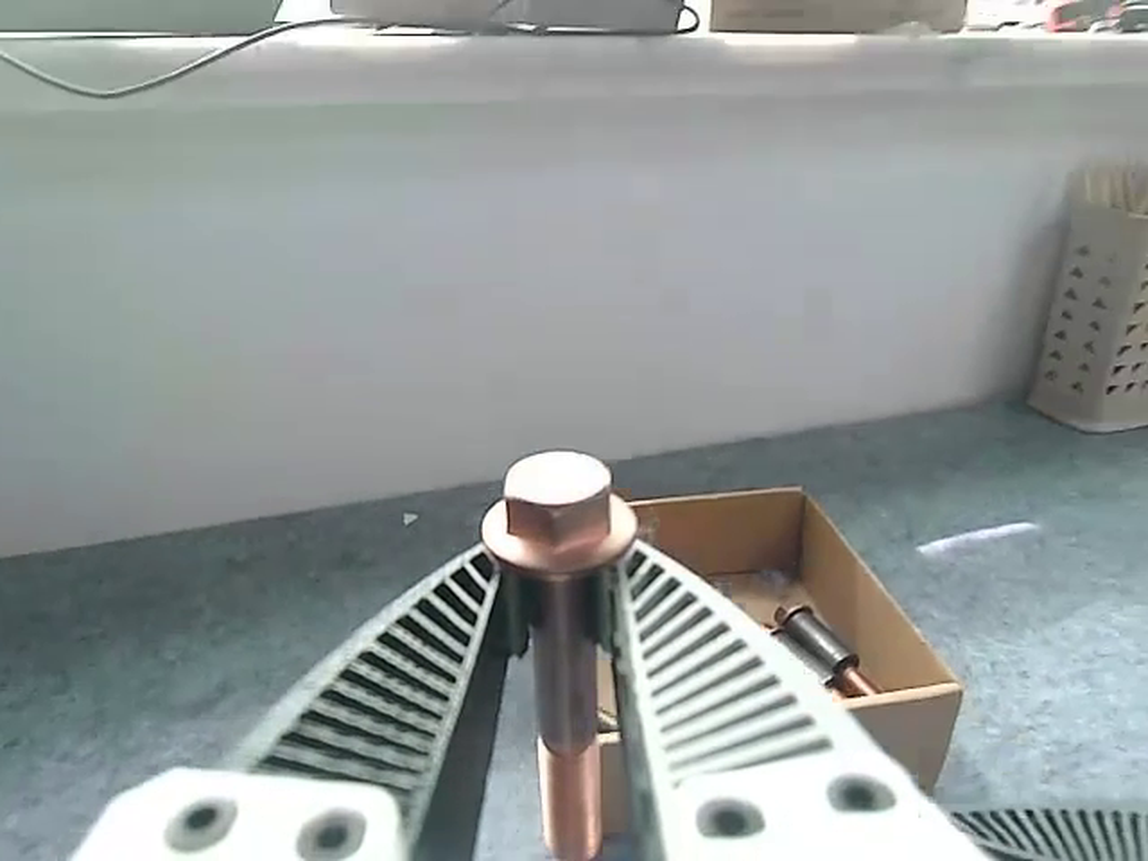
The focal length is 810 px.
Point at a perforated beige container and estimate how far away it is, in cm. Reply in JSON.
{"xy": [1098, 296], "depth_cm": 57.6}
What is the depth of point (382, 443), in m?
0.515
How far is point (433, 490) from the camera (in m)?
0.536
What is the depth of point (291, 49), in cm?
37.1
